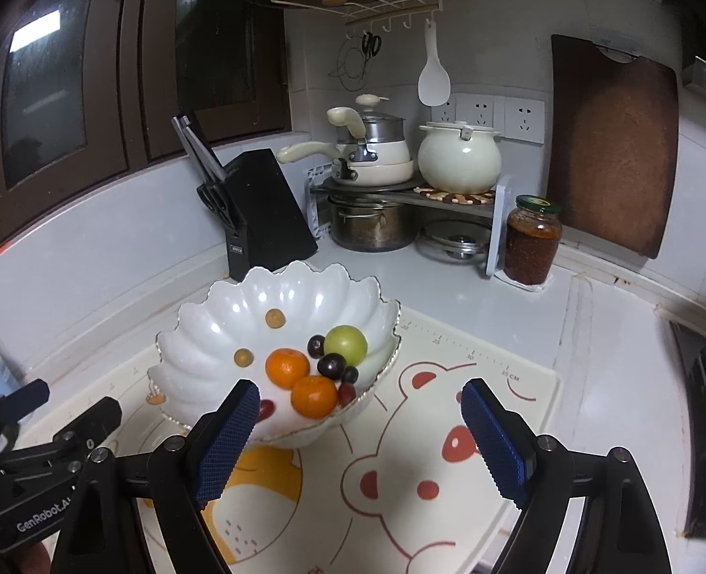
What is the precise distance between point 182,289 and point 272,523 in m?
0.45

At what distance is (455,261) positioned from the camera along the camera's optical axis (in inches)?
21.72

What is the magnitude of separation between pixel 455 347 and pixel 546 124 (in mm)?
466

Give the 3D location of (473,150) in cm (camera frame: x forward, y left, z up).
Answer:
(43.1, -20.1, 23.3)

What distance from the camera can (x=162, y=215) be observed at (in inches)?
17.19

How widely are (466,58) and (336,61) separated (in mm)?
304

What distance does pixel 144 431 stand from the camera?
252mm

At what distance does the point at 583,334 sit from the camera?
1.108 feet

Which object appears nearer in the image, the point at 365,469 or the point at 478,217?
the point at 365,469

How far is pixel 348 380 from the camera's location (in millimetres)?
288

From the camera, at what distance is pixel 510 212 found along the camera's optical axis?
0.45 metres

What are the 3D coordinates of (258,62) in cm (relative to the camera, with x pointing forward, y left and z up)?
(51.5, 22.1, 52.5)

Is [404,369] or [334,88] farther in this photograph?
[334,88]

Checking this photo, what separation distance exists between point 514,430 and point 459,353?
0.28 metres

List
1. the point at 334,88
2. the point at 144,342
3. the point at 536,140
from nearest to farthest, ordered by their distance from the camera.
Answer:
1. the point at 144,342
2. the point at 536,140
3. the point at 334,88

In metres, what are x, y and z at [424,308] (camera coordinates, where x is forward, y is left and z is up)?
(0.430, -0.107, -0.031)

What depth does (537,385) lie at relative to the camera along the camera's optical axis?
11.01 inches

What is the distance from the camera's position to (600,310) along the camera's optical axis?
0.38m

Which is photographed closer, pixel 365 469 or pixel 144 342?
pixel 365 469

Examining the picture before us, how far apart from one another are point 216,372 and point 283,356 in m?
0.11

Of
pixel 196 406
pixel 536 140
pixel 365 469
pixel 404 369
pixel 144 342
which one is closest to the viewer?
pixel 365 469

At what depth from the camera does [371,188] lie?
543mm

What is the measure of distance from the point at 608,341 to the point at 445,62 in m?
0.62
